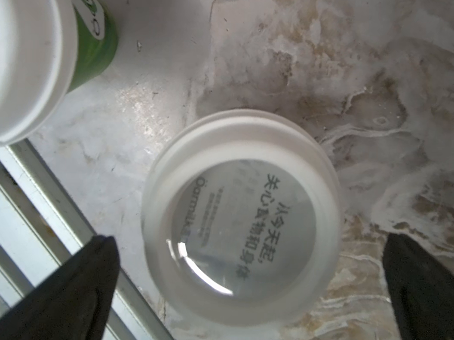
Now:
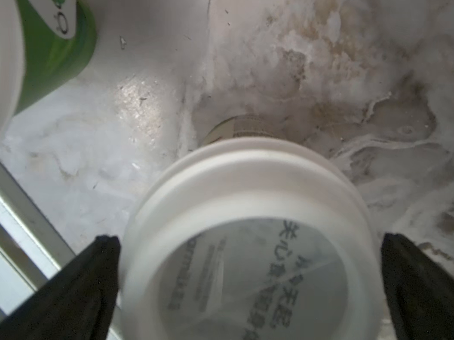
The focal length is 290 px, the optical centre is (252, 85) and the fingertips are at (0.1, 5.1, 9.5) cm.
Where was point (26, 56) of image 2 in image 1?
[78, 47]
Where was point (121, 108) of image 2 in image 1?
[136, 101]
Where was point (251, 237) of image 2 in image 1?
[243, 187]
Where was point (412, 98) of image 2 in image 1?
[385, 92]
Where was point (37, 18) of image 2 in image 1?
[81, 21]
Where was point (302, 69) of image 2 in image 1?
[289, 67]
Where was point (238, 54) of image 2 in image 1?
[235, 55]
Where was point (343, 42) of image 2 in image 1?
[323, 44]
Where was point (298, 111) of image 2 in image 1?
[286, 103]
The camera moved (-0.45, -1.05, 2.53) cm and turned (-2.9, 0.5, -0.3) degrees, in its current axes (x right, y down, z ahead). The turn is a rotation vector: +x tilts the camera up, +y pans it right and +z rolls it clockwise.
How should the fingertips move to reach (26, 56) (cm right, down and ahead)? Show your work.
In image 1: (78, 47)
Lens distortion: small
Corrected for the turn = (78, 47) rotated by (2.9, -0.5, 0.3) degrees = (73, 31)
Parallax in x = 73 - 26 = 47 px
Pixels from centre = 73 - 252 = -179 px
Depth = (focal length × move right - pixels from centre × move ahead) / parallax = (290 × (-0.45) - (-179) × 2.53) / 47 = (-130.5 - (-452.87)) / 47 = 322.37 / 47 = 6.9 cm
Right of the camera = (x - centre x) × depth / focal length = (26 - 252) × 6.9 / 290 = -5.4 cm
Down from the camera = (y - centre y) × depth / focal length = (56 - 85) × 6.9 / 290 = -0.7 cm
From the fingertips = (right, down, depth) - fingertips = (-5.4, -0.7, 6.9) - (0.1, 5.1, 9.5) = (-5.5, -5.8, -2.6) cm
Would the fingertips close on that exact spot? no
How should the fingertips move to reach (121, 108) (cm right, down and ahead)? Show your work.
In image 1: (136, 101)
Lens distortion: small
Corrected for the turn = (136, 101) rotated by (2.9, -0.5, 0.3) degrees = (133, 86)
Parallax in y = 86 - 108 = -22 px
Pixels from centre = 86 - 85 = 1 px
Depth = (focal length × move down - pixels from centre × move ahead) / parallax = (290 × (-1.05) - 1 × 2.53) / (-22) = (-304.5 - 2.53) / (-22) = -307.03 / (-22) = 14.0 cm
Right of the camera = (x - centre x) × depth / focal length = (121 - 252) × 14.0 / 290 = -6.3 cm
Down from the camera = (y - centre y) × depth / focal length = (108 - 85) × 14.0 / 290 = 1.1 cm
From the fingertips = (right, down, depth) - fingertips = (-6.3, 1.1, 14.0) - (0.1, 5.1, 9.5) = (-6.4, -4.0, 4.5) cm
Would the fingertips close on that exact spot? no
